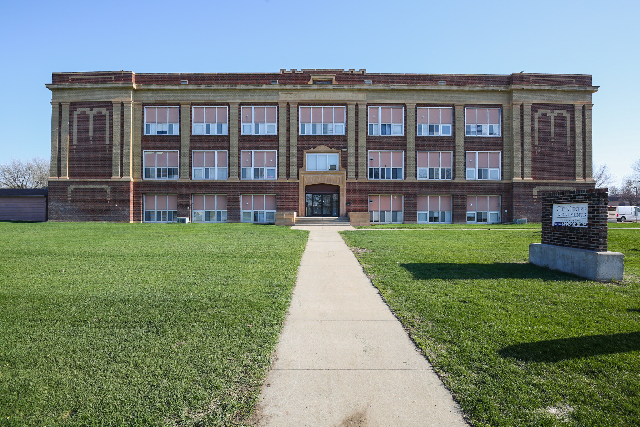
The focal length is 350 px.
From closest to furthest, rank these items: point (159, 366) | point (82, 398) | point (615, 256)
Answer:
point (82, 398), point (159, 366), point (615, 256)

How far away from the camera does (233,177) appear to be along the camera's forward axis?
3169 centimetres

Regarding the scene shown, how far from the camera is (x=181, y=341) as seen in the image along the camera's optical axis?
426cm

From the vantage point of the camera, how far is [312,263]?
10156 millimetres

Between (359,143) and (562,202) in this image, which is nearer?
(562,202)

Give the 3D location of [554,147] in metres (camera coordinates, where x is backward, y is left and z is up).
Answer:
(-31.75, -20.97, 5.90)

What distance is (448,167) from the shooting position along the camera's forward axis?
31.9m

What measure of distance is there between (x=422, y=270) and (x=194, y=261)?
236 inches

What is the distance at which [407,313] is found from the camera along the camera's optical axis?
552 centimetres

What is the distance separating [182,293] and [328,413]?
13.8 ft

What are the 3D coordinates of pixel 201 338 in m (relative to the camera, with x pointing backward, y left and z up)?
(-4.31, 1.44, -1.52)

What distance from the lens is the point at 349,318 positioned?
546 cm

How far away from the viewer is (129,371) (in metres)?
3.46

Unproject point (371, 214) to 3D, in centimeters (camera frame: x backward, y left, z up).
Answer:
(-3212, -466, -11)

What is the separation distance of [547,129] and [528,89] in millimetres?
3959

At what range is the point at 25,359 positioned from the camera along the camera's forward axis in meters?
3.67

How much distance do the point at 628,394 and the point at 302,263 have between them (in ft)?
25.4

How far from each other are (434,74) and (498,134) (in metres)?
7.86

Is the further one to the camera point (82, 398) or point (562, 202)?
point (562, 202)

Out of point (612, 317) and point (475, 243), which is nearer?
point (612, 317)

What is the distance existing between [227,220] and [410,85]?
2025 cm

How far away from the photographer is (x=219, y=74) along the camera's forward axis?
105 ft

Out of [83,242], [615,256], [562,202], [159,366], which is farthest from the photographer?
[83,242]
